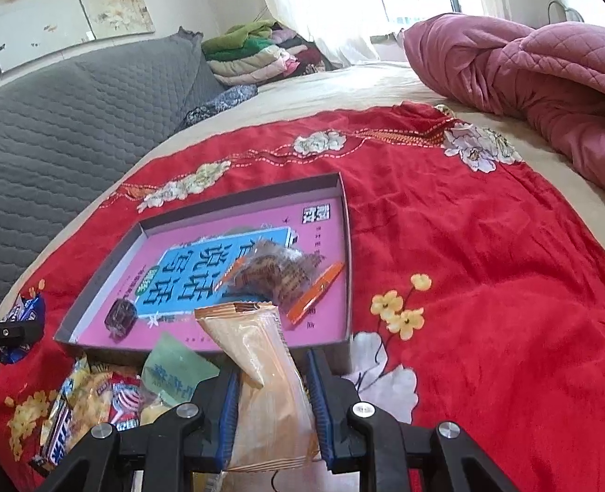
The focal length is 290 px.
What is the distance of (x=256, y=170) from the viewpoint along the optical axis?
1.468ft

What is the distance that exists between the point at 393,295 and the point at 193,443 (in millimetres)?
174

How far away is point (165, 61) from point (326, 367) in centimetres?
165.8

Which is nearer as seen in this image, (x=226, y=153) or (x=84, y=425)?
(x=84, y=425)

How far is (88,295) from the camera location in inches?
10.74

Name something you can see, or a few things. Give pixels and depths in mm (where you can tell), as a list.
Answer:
- orange-tan snack packet (268, 385): 91 mm
- pink quilt (537, 76)
- small dark candy (121, 317): 228 mm
- grey padded headboard (46, 141)
- red flowered cloth (490, 282): 200 mm

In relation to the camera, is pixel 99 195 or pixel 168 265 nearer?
pixel 168 265

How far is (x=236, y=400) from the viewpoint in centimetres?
8.2

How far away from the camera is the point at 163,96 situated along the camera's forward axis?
3.703ft

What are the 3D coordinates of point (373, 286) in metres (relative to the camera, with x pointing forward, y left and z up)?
(0.214, -0.055, -0.030)

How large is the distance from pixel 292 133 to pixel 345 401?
551 mm

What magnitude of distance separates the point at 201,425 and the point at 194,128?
1155 millimetres

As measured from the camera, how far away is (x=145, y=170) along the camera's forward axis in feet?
2.25

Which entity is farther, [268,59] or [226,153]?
[268,59]

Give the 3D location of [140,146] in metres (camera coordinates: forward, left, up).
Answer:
(0.972, 0.632, 0.420)

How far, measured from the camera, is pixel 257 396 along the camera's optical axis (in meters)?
0.09

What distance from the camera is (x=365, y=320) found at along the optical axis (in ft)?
0.63

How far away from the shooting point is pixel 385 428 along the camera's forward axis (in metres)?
0.06
